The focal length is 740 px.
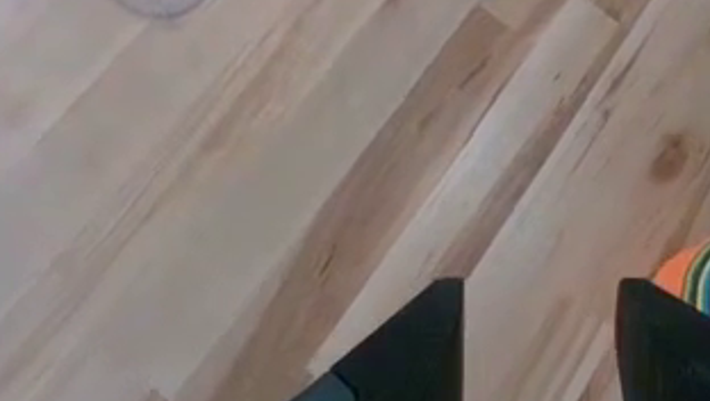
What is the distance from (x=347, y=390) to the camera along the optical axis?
0.07 metres

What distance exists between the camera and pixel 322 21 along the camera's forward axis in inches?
16.98

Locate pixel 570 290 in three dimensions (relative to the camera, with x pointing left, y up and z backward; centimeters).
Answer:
(-12.3, -5.1, -40.8)

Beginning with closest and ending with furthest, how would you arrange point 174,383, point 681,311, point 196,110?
1. point 681,311
2. point 174,383
3. point 196,110

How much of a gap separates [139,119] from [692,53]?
0.33m

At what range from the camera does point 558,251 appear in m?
0.41

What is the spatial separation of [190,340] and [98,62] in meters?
0.15

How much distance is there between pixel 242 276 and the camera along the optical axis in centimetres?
39.8

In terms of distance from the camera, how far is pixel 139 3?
0.42 meters

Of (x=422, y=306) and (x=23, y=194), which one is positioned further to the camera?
(x=23, y=194)

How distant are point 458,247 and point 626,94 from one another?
14.6cm

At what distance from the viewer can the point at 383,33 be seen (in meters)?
0.43

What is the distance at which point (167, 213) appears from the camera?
40.2 cm

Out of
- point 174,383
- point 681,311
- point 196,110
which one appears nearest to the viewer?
point 681,311

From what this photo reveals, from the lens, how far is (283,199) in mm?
408

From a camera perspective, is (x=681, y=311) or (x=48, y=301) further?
(x=48, y=301)

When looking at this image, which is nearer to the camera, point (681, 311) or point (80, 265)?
point (681, 311)

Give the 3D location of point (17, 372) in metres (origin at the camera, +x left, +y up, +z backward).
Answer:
(0.157, -0.081, -0.382)

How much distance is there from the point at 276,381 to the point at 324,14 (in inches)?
8.06

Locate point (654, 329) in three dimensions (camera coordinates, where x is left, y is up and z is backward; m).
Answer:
(-0.036, -0.015, -0.084)

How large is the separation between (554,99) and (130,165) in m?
0.24

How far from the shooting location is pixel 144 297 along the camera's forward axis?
0.39 metres

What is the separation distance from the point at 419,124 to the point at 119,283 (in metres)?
0.18
